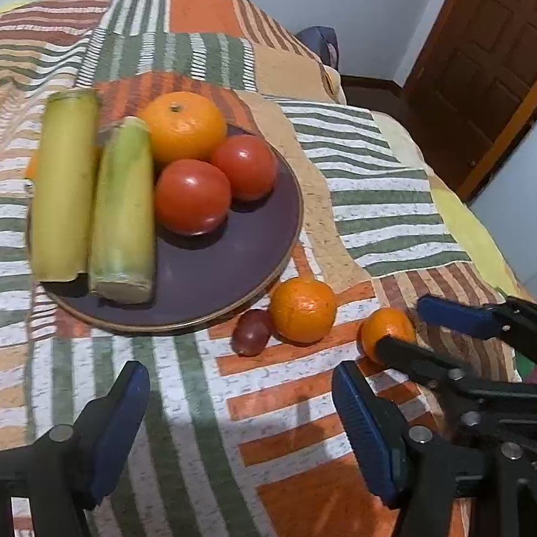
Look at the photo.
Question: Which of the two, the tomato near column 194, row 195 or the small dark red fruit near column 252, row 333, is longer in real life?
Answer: The tomato

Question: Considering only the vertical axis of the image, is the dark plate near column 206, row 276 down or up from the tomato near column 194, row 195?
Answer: Down

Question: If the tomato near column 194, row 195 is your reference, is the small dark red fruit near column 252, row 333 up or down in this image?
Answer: Down

